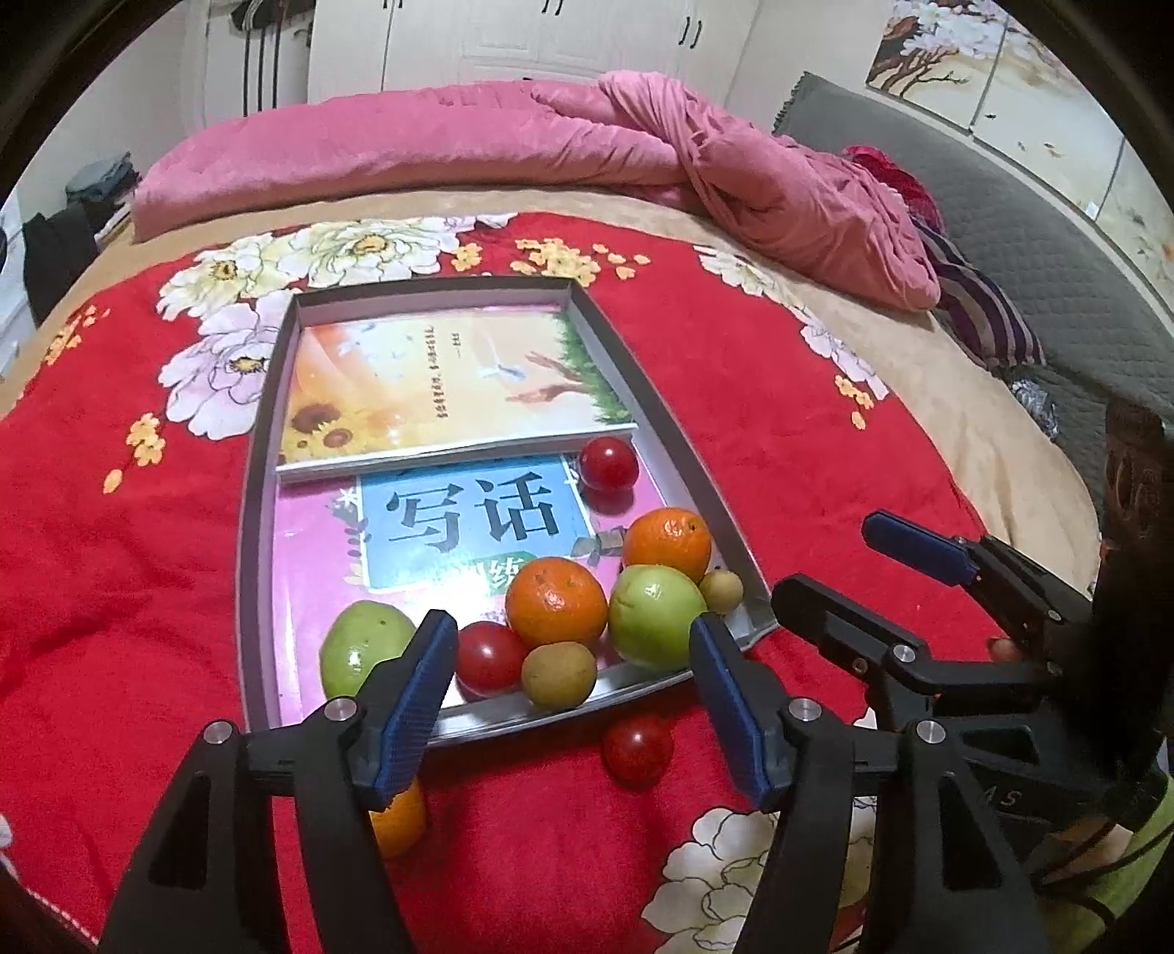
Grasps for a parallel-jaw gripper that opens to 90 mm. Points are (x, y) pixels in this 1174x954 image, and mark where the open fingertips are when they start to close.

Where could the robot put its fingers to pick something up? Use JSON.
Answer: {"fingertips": [[560, 474], [646, 471]]}

